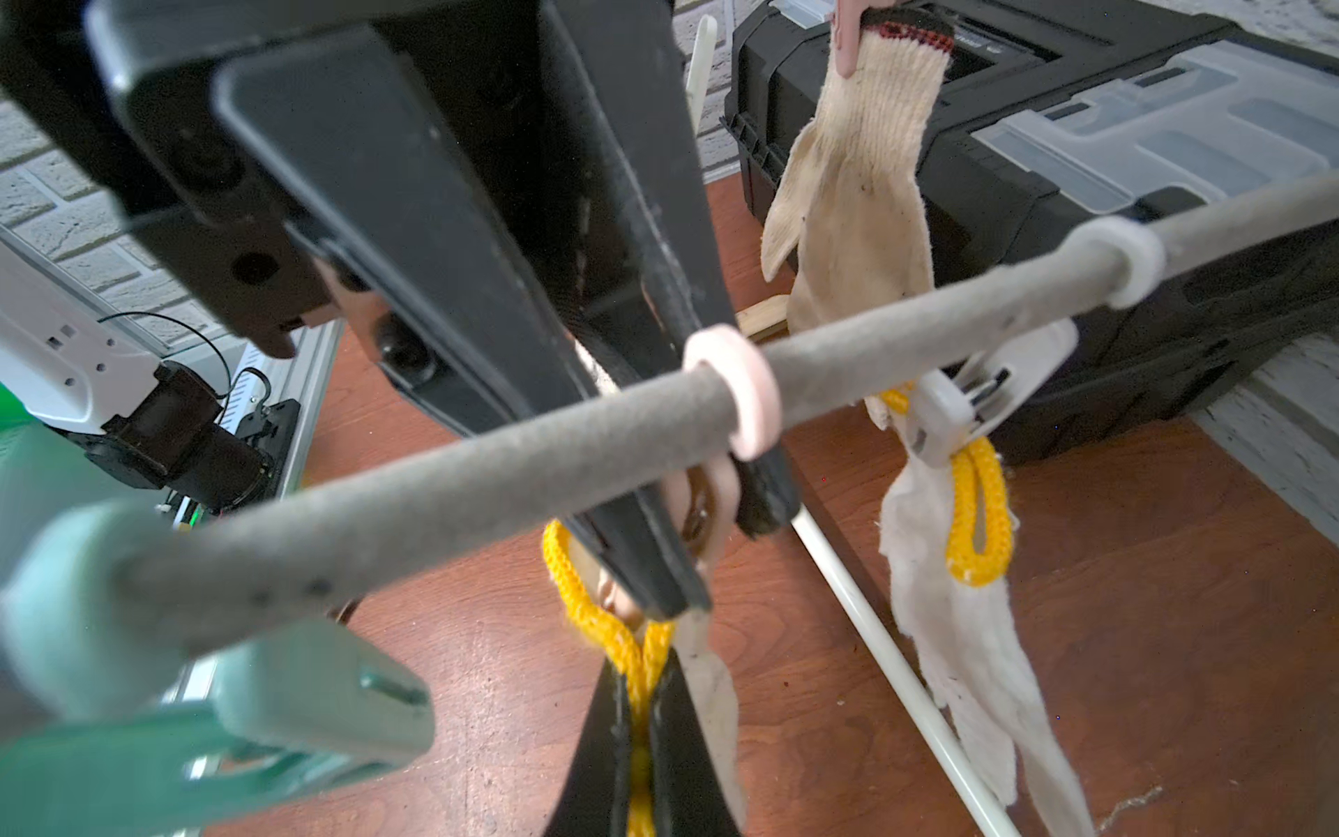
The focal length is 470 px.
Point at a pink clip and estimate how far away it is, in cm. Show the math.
Pixel: (718, 347)
Edge pixels: (703, 329), (772, 445)
Size in pixels = sqrt((772 - 703)**2 + (445 - 329)**2) = 135 px
Physical size ~ 1.6 cm
Distance = focal length * physical size / size in pixels = 470 * 1.6 / 135 = 5.6 cm
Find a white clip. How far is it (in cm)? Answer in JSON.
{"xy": [1123, 234], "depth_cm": 7.5}
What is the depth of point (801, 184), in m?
0.250
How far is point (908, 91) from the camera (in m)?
0.177
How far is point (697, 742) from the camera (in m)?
0.069
